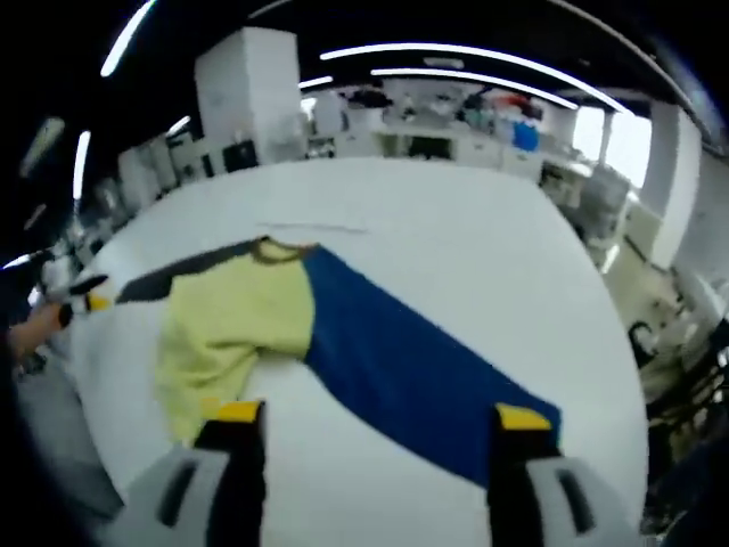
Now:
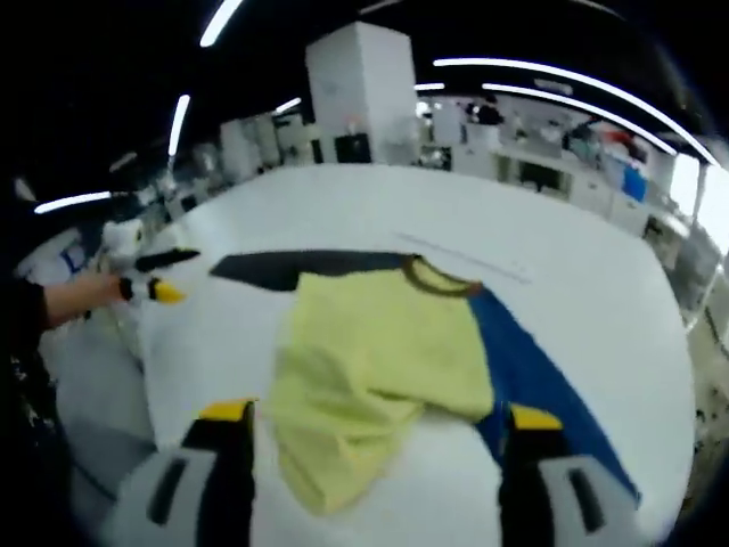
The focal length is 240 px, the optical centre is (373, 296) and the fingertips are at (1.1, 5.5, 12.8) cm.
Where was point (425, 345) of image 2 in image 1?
[261, 306]
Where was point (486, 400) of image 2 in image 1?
[306, 335]
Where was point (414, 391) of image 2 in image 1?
[246, 341]
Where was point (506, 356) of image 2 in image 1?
[337, 297]
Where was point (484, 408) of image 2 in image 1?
[304, 343]
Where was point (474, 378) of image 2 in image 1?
[299, 322]
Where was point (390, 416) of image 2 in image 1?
[223, 364]
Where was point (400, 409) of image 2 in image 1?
[232, 357]
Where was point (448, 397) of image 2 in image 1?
[273, 340]
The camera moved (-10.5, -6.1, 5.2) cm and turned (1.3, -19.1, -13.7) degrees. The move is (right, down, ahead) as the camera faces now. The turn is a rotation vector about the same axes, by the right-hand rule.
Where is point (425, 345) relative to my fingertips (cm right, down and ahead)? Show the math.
Same point in image 1: (261, 306)
Lens distortion: too large to triangulate
Depth ≈ 27.0 cm
Right of the camera ≈ 6.0 cm
Down from the camera ≈ 5.7 cm
Offset = (right, down, depth) − fingertips = (6.0, 5.7, 27.0) − (1.1, 5.5, 12.8) = (4.9, 0.2, 14.2) cm
If I closed now, would that point be between the fingertips? no
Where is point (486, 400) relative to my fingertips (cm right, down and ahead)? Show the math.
Same point in image 1: (306, 335)
Lens distortion: too large to triangulate
Depth ≈ 20.2 cm
Right of the camera ≈ 11.2 cm
Down from the camera ≈ 10.2 cm
Offset = (right, down, depth) − fingertips = (11.2, 10.2, 20.2) − (1.1, 5.5, 12.8) = (10.1, 4.7, 7.4) cm
If I closed now, would that point be between the fingertips? no
